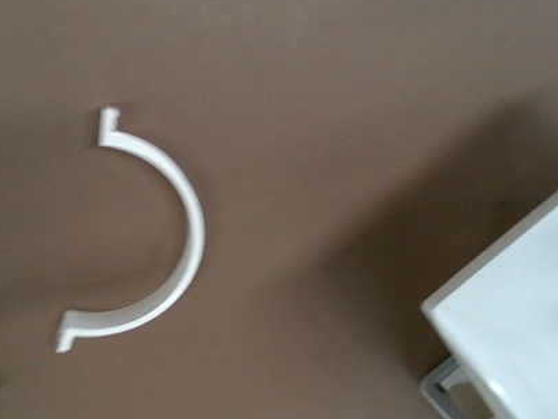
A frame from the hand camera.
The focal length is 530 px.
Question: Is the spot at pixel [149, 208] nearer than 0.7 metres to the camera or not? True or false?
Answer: true

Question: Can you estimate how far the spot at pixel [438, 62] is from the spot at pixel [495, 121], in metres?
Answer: 0.081

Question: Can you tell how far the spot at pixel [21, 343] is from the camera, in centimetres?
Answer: 40.1

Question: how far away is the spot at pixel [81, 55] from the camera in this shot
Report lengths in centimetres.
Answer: 35.7

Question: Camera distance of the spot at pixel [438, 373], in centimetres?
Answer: 54.8

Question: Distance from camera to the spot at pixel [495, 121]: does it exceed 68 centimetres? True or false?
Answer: false

